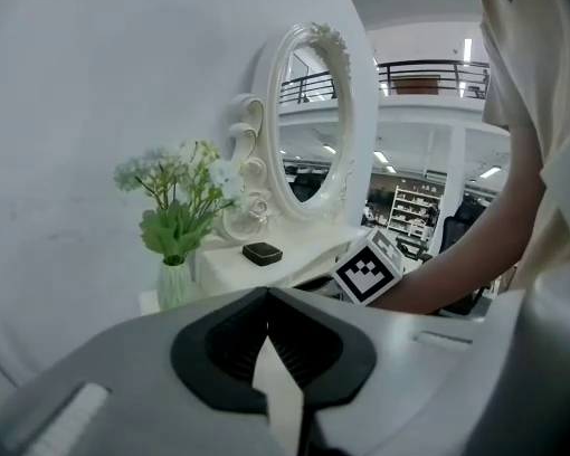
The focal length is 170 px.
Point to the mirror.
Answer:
[317,125]

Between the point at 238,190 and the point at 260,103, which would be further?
the point at 260,103

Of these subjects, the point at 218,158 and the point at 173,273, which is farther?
the point at 173,273

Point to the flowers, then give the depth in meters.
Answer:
(178, 201), 0.184 meters

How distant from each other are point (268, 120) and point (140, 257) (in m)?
0.400

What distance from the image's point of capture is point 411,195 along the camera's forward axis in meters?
4.523

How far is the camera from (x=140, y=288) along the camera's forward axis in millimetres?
279

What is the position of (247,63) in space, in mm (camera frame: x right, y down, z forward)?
(-83, -399, 289)

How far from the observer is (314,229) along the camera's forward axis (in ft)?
2.148

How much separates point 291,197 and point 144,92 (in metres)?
0.421

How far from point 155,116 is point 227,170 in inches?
8.35

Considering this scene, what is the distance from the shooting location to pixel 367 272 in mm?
202

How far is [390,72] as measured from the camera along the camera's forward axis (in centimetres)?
262.5

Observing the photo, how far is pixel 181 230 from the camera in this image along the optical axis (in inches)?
7.54

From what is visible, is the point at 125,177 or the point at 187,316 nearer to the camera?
the point at 187,316

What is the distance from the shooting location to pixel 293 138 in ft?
1.603

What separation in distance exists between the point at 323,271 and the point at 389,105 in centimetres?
490.6

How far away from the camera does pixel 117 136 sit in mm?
178

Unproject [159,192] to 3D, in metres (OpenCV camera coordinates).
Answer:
(-0.152, -0.040, 0.169)
